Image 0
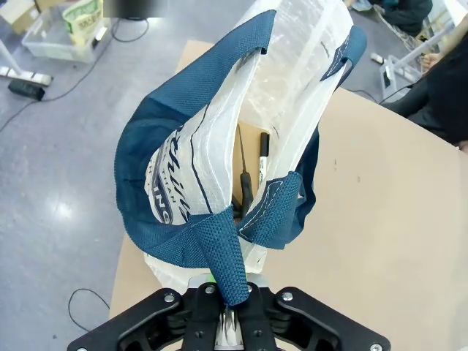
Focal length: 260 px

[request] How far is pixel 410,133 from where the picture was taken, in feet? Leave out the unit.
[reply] 1.8
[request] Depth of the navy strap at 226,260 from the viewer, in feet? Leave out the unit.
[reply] 0.3
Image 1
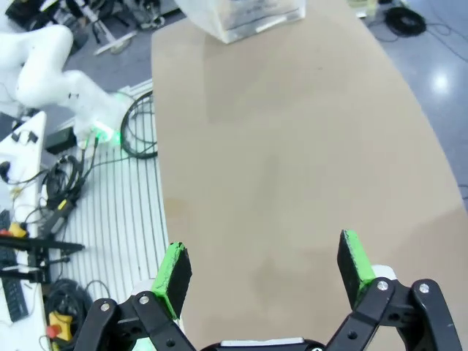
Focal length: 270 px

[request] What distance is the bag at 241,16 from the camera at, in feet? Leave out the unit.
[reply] 1.7
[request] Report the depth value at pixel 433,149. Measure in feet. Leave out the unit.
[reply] 1.2
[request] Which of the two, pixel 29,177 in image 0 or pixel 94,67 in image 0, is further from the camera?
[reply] pixel 94,67 in image 0
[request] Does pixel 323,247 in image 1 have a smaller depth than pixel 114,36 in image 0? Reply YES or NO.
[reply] YES
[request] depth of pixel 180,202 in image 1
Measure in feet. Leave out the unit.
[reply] 1.6
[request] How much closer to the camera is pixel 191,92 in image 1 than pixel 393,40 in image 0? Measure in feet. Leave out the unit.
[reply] 5.3
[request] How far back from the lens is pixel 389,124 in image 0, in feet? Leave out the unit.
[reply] 1.7
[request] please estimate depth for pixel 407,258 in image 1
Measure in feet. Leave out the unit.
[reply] 1.1
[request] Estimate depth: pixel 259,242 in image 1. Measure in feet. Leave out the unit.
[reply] 1.4
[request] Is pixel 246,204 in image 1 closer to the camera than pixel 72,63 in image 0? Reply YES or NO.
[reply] YES
